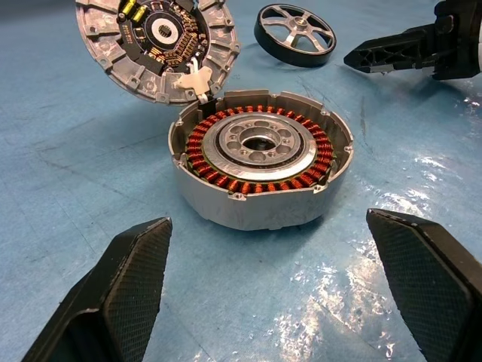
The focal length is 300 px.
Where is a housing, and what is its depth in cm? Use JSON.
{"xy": [257, 212], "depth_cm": 12.6}
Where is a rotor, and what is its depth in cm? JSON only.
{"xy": [294, 31], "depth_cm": 29.0}
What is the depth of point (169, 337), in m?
0.113
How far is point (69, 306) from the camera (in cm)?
6.1
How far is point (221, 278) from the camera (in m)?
0.131
